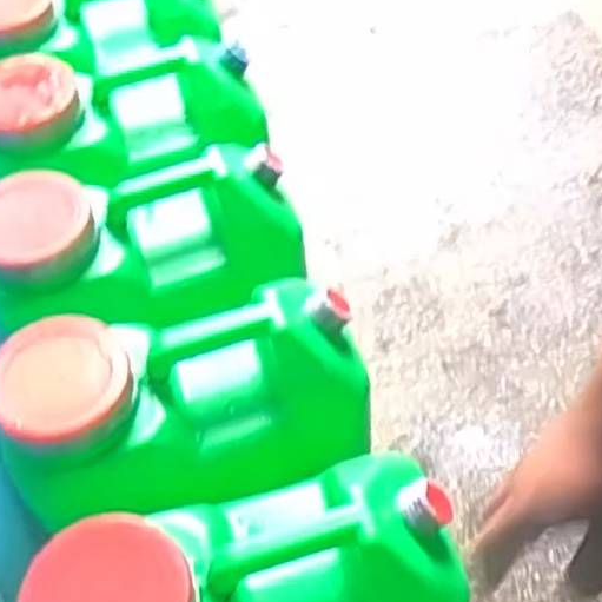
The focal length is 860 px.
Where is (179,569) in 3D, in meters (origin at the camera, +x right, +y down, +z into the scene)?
(-0.086, 0.190, 0.608)

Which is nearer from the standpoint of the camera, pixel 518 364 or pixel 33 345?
pixel 33 345

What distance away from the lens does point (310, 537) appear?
0.615 m

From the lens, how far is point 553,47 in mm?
1597

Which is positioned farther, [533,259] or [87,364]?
[533,259]

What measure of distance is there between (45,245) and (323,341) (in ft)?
0.964

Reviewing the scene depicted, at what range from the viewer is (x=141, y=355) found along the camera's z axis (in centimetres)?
76.2

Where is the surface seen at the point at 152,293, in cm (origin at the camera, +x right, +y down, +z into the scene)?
(-14.8, -0.7, 87.2)

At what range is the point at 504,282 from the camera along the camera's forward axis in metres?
1.279

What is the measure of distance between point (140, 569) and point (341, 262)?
2.737 ft

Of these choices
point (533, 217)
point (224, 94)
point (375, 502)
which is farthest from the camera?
point (533, 217)

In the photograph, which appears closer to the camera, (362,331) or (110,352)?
(110,352)

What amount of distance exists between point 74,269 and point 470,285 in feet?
2.103

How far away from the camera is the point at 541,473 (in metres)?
0.461

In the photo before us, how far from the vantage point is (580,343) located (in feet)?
3.932

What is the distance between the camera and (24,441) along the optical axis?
2.290 ft

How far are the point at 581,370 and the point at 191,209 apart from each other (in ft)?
1.984

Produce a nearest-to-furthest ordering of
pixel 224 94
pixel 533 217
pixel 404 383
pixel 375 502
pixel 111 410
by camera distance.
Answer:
pixel 375 502 → pixel 111 410 → pixel 224 94 → pixel 404 383 → pixel 533 217

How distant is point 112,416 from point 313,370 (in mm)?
173

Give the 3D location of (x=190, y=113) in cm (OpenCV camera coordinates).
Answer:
(-13.0, -22.0, 102.9)

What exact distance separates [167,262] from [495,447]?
498mm

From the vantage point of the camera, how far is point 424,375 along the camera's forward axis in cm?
119.7

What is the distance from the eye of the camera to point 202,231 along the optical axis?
36.12 inches
